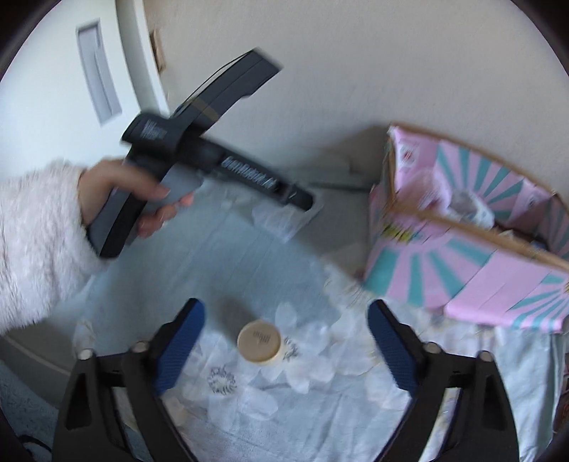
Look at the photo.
direct distance the tan lid near (259, 342)–the spot at pixel (283, 168) (centimeters): 27
the spot at pixel (313, 220) behind the tan lid near (259, 342) (depth) (centimeters): 12
the spot at pixel (375, 92) observed depth (centimeters): 20
